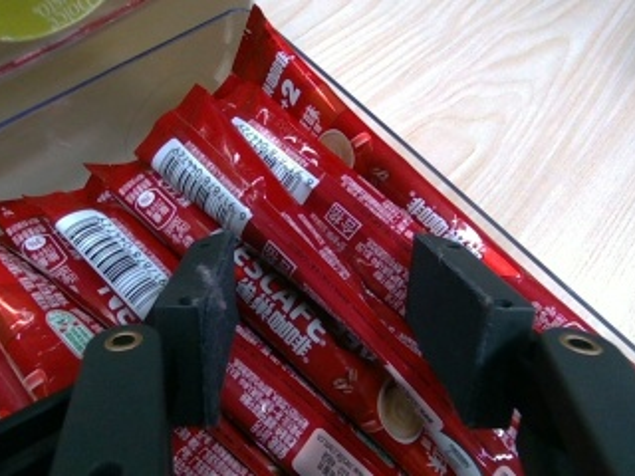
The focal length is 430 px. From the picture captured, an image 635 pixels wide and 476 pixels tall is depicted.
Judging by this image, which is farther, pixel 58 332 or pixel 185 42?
pixel 185 42

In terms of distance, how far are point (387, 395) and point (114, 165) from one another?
10.1 centimetres

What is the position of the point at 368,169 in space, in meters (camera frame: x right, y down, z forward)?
(0.014, -0.019, 0.123)

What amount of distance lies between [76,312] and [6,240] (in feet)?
0.10

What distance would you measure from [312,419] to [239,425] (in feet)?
0.05

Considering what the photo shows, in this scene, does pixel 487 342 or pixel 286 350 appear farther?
pixel 286 350

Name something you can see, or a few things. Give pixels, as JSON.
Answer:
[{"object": "clear tray", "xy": [112, 90]}]

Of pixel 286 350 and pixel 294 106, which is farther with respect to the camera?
pixel 294 106

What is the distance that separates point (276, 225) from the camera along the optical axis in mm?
103

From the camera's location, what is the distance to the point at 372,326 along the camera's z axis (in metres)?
0.10

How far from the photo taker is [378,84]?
24.5cm

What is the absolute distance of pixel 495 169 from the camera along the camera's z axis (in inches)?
8.76

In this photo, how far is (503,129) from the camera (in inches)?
9.37

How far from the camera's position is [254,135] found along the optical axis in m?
0.12

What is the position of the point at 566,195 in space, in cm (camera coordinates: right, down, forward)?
(12.2, -2.1, 22.0)

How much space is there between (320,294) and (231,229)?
0.094 ft

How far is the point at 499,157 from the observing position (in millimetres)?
227

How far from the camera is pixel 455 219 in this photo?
0.12 m
